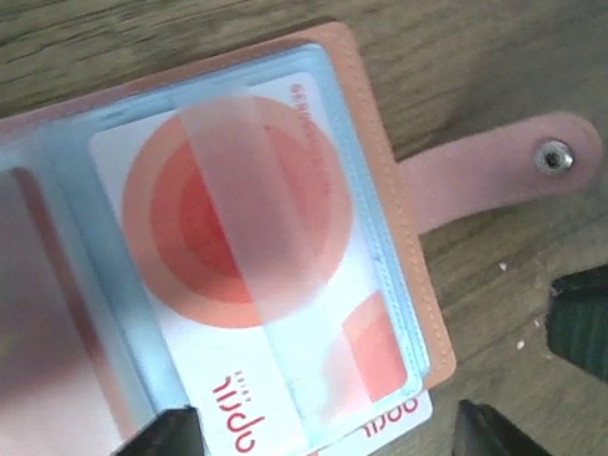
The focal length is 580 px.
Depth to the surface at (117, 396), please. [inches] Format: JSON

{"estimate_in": 5.0}

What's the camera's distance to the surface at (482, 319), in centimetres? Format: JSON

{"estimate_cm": 17.8}

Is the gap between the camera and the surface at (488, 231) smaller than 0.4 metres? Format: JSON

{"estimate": true}

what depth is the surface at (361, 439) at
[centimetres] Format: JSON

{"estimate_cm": 16.4}

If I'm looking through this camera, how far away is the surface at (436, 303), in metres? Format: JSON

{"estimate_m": 0.164}

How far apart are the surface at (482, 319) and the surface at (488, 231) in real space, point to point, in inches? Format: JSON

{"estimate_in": 1.1}

